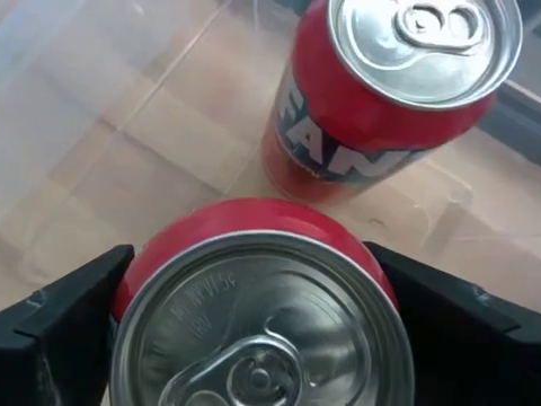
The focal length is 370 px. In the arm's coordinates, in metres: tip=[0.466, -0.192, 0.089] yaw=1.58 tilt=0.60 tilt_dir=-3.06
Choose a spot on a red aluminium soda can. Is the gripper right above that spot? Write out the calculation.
Red aluminium soda can: pixel (255, 305)
Going straight down, the gripper lands at: (256, 265)
Gap right in the image ≈ -0.001 m
Gap up in the image ≈ -0.011 m
Image right, in the arm's axes = (cos(yaw), sin(yaw)) = (cos(1.58), sin(1.58)) = (-0.009, 1.000)
Image up, in the arm's axes = (-sin(yaw), cos(yaw)) = (-1.000, -0.009)
Move = gap right × image right + gap up × image up = -0.001 × (-0.009, 1.000) + (-0.011) × (-1.000, -0.009) = (0.011, -0.001) m
New position = tip + move = (0.466, -0.192) + (0.011, -0.001) = (0.477, -0.193) m
Distance to move = √(0.011² + (-0.001)²) = 0.011 m
Lined up (within 0.02 m)? 0.011 < 0.02, so yes
